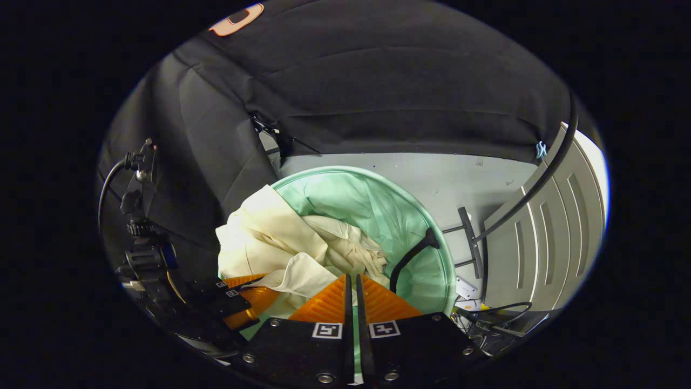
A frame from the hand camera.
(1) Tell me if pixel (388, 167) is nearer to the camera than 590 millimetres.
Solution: No
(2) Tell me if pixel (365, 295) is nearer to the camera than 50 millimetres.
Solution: No
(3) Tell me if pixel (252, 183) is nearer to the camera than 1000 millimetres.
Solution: Yes
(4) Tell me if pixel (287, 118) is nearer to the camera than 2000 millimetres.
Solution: Yes
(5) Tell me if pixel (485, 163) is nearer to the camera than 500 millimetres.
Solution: No
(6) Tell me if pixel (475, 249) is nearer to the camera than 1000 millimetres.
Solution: Yes
